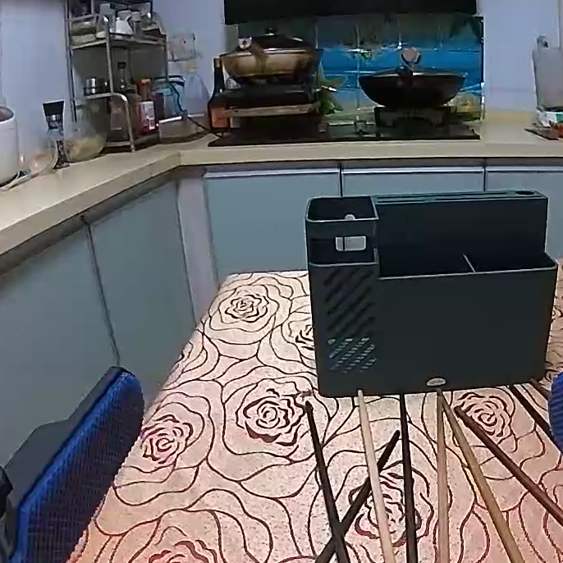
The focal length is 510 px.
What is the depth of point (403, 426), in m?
0.385
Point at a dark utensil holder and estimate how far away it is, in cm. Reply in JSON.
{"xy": [432, 286], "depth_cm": 40.0}
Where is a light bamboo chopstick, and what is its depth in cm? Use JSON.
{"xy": [464, 446], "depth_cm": 35.3}
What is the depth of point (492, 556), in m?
0.254
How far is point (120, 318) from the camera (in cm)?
100.0
